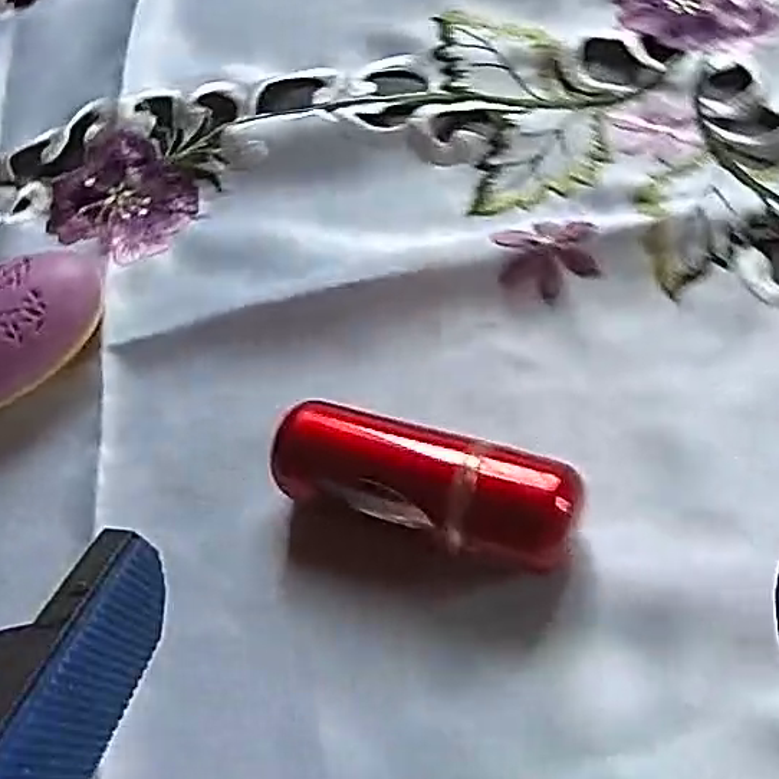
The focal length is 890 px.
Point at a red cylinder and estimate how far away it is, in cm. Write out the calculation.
Position in the image: (470, 493)
Edges: (413, 528), (439, 429)
Apparent span = √((439 - 413)² + (528 - 429)²) = 102 px
True span ≈ 2.3 cm
Depth = focal length × true span / apparent span = 890 × 2.3 / 102 = 20.1 cm
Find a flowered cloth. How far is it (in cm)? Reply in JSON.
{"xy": [773, 176], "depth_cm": 24.9}
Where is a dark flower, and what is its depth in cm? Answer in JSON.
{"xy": [127, 201], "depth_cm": 27.8}
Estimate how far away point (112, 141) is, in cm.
28.9
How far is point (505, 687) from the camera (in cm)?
18.1
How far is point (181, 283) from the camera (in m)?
0.255
